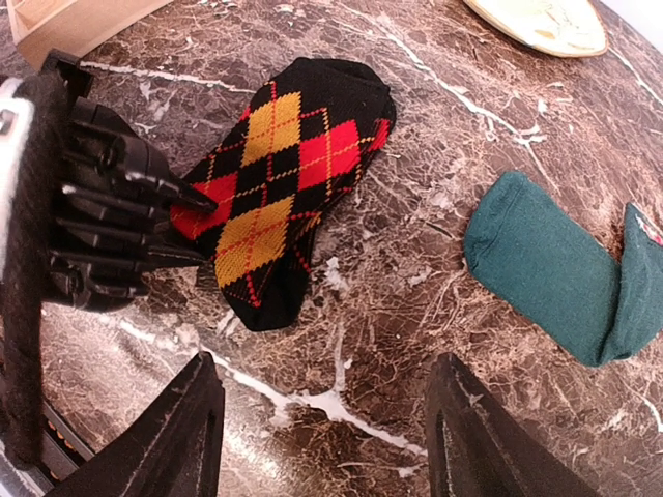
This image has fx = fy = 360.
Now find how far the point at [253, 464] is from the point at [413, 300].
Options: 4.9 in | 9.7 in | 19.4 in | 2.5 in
4.9 in

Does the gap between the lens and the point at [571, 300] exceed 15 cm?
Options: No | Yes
Yes

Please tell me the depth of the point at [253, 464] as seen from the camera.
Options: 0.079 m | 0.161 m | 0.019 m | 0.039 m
0.161 m

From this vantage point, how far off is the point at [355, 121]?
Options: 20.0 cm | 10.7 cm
20.0 cm

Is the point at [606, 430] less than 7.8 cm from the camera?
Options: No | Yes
No

